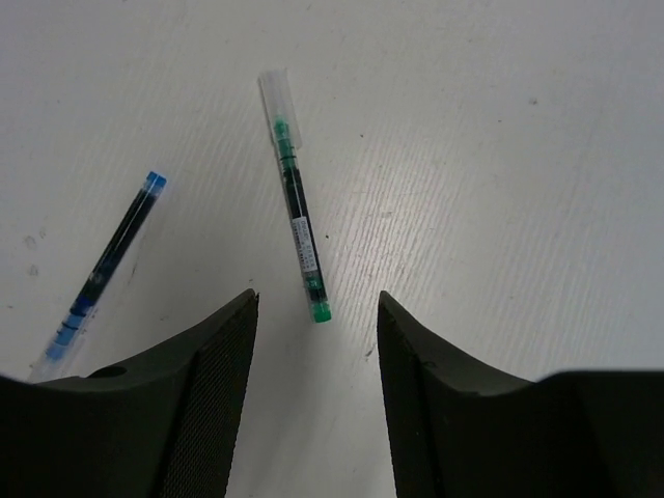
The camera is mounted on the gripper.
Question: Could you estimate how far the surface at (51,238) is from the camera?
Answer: About 0.218 meters from the camera.

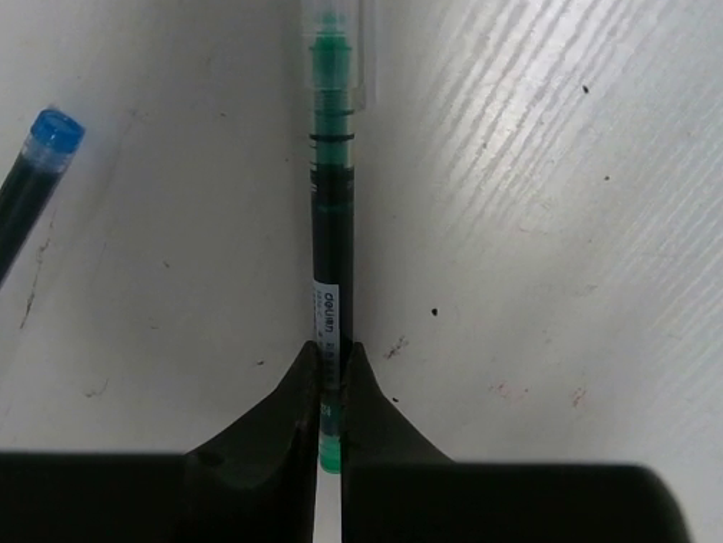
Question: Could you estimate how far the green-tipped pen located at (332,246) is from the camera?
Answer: About 0.128 meters from the camera.

